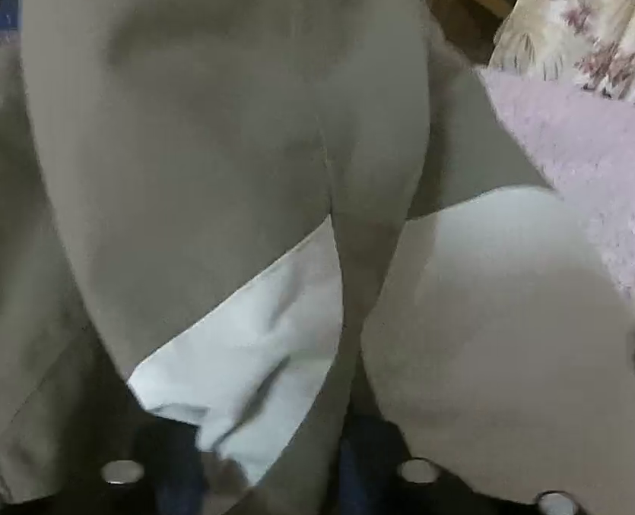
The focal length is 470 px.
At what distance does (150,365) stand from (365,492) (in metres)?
0.051

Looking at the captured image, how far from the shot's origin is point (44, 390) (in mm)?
108

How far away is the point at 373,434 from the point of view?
0.309ft

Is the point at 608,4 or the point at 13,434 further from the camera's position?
the point at 608,4

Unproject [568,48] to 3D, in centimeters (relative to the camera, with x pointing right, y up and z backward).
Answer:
(33.9, 27.4, -51.4)

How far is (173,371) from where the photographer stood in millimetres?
93

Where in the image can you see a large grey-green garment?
(204, 110)

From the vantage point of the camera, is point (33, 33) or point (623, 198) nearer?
point (33, 33)

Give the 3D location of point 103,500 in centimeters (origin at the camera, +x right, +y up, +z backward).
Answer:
(-3.4, -4.0, -6.3)

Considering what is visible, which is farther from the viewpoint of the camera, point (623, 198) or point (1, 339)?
point (623, 198)

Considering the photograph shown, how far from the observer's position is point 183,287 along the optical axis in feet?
0.313

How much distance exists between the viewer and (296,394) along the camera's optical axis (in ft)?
0.323

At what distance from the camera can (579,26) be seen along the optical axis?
486 millimetres

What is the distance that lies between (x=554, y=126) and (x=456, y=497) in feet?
1.423

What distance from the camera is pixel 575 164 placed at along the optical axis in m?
0.370

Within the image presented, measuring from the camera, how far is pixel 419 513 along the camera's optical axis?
0.069m

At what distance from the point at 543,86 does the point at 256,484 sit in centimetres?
53.7

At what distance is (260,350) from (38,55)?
3.74 inches
